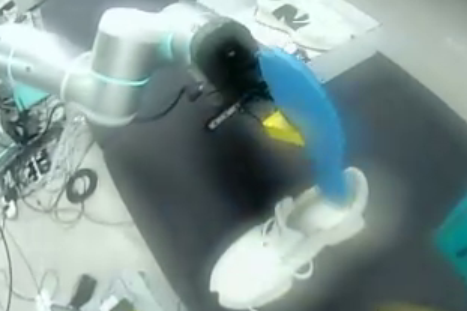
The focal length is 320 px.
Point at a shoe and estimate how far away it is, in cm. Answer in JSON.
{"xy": [272, 257], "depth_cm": 43.2}
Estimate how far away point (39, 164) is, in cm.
148.9
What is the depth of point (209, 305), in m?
0.490
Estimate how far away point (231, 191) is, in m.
0.568
